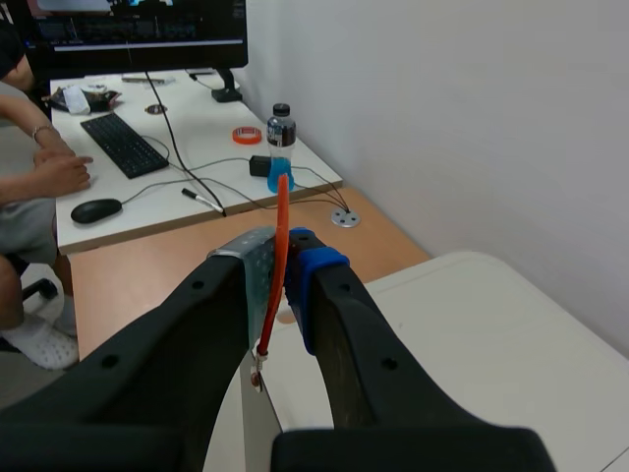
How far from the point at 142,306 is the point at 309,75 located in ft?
2.52

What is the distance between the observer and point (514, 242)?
2.199 ft

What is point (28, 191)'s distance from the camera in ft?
2.88

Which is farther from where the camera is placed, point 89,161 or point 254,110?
point 254,110

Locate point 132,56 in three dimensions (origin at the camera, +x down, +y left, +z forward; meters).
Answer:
(-0.509, 0.541, 1.094)

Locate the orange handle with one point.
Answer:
[282,226]

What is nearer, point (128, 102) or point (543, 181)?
point (543, 181)

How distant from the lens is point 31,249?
1045 millimetres

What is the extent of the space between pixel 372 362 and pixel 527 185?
0.65 metres

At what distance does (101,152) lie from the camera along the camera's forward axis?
1081 millimetres

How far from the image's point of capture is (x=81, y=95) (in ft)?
4.17

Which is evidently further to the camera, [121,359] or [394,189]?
[394,189]

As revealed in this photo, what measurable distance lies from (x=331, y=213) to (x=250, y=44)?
81.6 cm

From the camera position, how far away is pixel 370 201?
1.01 m

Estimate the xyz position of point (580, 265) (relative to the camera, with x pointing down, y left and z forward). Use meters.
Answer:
(0.048, -0.397, 0.580)

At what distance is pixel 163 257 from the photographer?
0.80 metres

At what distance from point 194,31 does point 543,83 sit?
0.98 metres

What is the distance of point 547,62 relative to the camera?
539 millimetres
